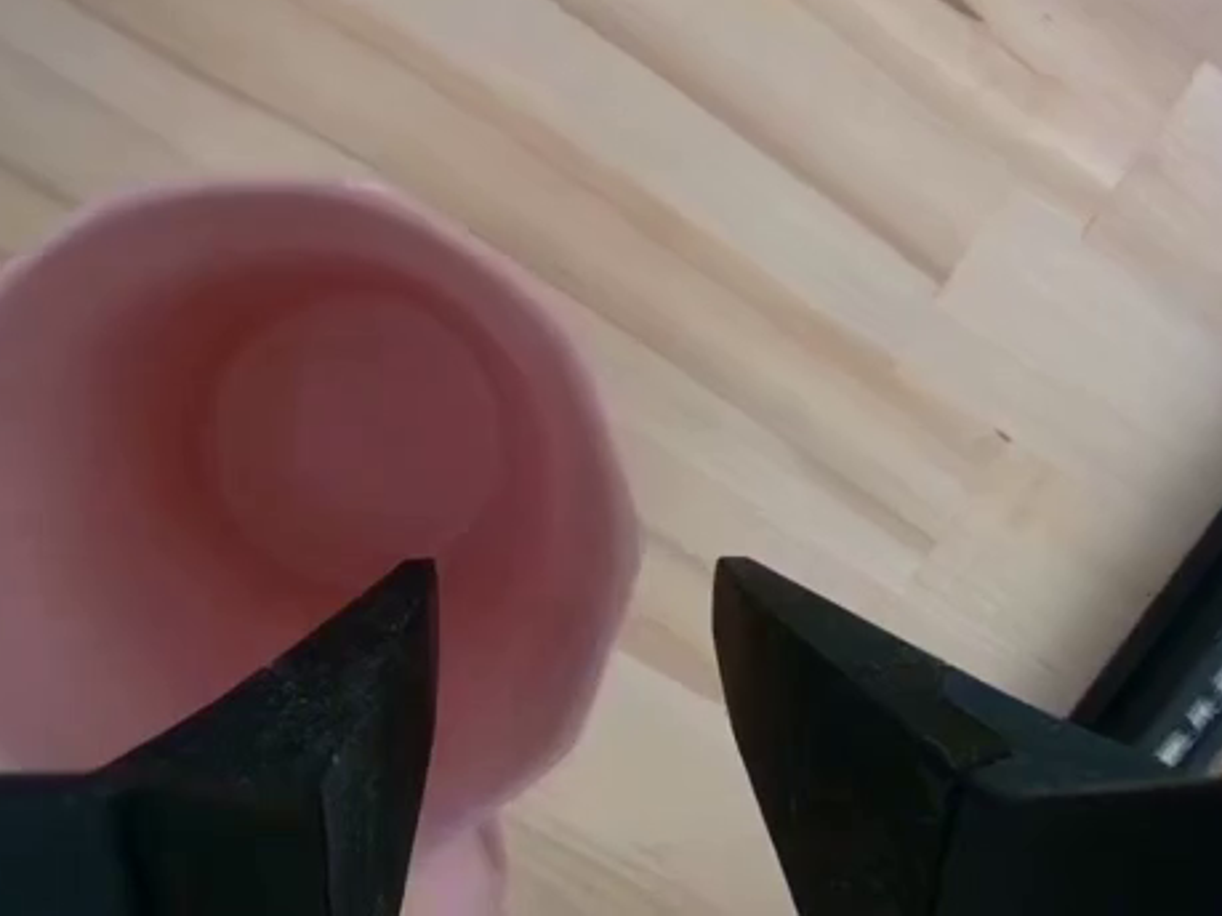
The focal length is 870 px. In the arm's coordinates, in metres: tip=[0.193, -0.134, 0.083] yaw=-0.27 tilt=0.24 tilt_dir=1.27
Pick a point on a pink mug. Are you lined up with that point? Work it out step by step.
Pink mug: pixel (259, 400)
Spot straight below the gripper: (544, 470)
Gap right in the picture ≈ -0.064 m
Gap up in the picture ≈ 0.018 m
Picture right, in the arm's axes = (cos(yaw), sin(yaw)) = (cos(-0.27), sin(-0.27)) = (0.964, -0.267)
Picture up, in the arm's axes = (-sin(yaw), cos(yaw)) = (0.267, 0.964)
Move = gap right × picture right + gap up × picture up = -0.064 × (0.964, -0.267) + 0.018 × (0.267, 0.964) = (-0.057, 0.034) m
New position = tip + move = (0.193, -0.134) + (-0.057, 0.034) = (0.136, -0.100) m
Length of the move = √((-0.057)² + 0.034²) = 0.066 m
Lined up (within 0.02 m)? 0.066 ≥ 0.02, so no
